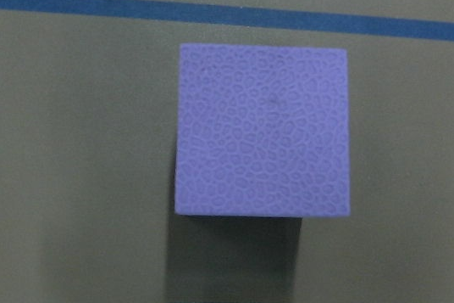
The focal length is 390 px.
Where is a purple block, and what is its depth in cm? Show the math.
Pixel: (262, 133)
Endpoints: (262, 216), (265, 46)
Apparent span = √((265 − 262)² + (216 − 46)²) = 170 px
Actual span ≈ 6.0 cm
Depth = focal length × actual span / apparent span = 390 × 6.0 / 170 = 13.8 cm
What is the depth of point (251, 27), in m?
0.203
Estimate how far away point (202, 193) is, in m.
0.135
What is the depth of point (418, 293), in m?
0.194
